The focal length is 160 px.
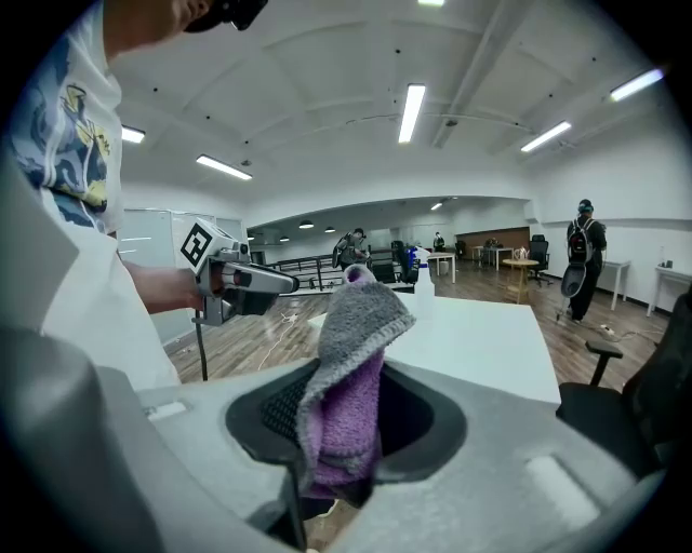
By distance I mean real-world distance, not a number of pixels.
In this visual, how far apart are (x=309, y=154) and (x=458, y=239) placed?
5754 mm

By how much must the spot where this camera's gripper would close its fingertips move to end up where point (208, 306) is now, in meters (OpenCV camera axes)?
(-0.214, -0.010, 0.100)

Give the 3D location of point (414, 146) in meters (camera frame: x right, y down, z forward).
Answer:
(1.449, -2.970, 2.952)

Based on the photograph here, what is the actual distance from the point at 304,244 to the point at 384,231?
2.798 meters

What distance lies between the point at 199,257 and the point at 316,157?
4183 mm

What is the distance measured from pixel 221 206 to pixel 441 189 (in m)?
5.126

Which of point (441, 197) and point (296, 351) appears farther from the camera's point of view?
point (441, 197)

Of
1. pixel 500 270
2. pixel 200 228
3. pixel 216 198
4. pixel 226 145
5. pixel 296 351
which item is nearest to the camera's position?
pixel 200 228

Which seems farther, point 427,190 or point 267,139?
point 427,190

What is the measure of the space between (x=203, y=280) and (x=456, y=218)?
696.3 centimetres

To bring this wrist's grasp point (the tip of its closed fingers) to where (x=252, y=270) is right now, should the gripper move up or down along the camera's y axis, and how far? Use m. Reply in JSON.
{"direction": "up", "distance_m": 0.063}

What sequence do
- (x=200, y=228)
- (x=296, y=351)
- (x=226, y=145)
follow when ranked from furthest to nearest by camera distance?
(x=226, y=145), (x=296, y=351), (x=200, y=228)

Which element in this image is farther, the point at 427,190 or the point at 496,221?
the point at 496,221

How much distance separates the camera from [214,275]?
198 mm

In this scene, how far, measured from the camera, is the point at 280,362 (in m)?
1.510

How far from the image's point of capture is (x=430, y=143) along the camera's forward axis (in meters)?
2.863

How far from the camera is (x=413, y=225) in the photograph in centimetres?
548.4

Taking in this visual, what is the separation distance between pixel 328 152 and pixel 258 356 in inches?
162.07

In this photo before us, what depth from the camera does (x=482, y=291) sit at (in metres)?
2.796

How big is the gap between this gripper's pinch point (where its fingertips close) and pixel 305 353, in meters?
1.787

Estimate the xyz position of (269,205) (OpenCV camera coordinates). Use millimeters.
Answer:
(-2033, -1841, 3711)

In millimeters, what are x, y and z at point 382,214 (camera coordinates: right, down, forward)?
(1118, -2227, 5428)

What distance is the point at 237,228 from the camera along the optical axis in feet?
12.018

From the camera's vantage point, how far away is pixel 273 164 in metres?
3.331

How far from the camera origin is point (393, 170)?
3.202 m

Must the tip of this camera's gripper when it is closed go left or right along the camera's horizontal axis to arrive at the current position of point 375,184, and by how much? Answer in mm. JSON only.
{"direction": "right", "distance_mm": 578}

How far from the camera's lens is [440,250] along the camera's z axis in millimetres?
5307
